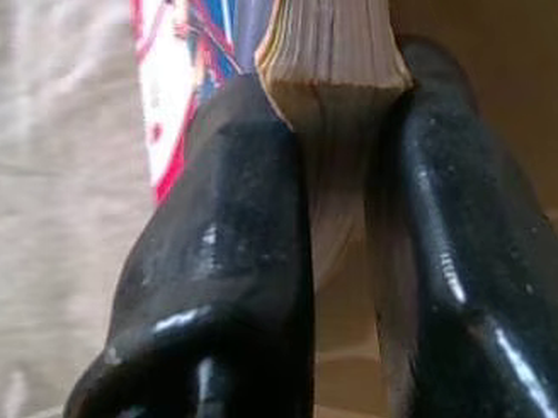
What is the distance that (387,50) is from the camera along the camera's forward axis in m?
0.076

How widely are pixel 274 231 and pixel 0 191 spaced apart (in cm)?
24.4

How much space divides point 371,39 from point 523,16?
10.8 cm

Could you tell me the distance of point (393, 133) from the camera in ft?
0.240

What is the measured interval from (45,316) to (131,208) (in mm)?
58

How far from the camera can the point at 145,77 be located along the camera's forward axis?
0.232 m

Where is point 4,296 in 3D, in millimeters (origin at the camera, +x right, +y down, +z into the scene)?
(-107, 34, 274)

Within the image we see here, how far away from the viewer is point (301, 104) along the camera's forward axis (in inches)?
2.91

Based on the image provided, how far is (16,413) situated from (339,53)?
242 mm

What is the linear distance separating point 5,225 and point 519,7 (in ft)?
0.686

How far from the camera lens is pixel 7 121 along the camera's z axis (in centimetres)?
27.8

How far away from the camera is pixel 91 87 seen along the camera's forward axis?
10.00 inches

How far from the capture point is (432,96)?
74mm

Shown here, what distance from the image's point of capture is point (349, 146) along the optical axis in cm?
7.9

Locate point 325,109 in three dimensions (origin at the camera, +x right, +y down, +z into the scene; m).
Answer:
(0.005, -0.011, 0.075)

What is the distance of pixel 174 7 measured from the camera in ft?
0.640

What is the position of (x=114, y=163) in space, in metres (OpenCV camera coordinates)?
(-0.059, -0.016, 0.246)
